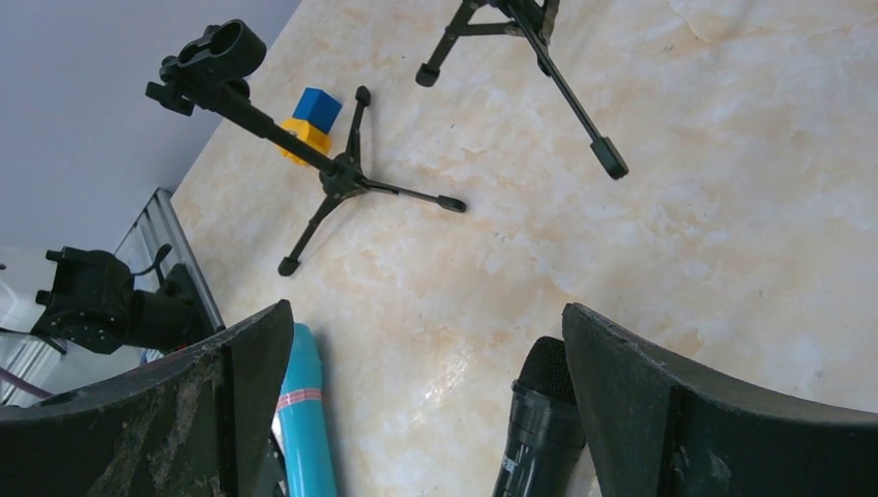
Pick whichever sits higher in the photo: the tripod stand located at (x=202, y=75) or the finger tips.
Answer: the tripod stand located at (x=202, y=75)
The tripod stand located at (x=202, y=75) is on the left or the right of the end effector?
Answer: left
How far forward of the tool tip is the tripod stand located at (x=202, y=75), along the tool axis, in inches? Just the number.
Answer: 7.3
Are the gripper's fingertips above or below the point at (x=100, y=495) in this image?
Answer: above
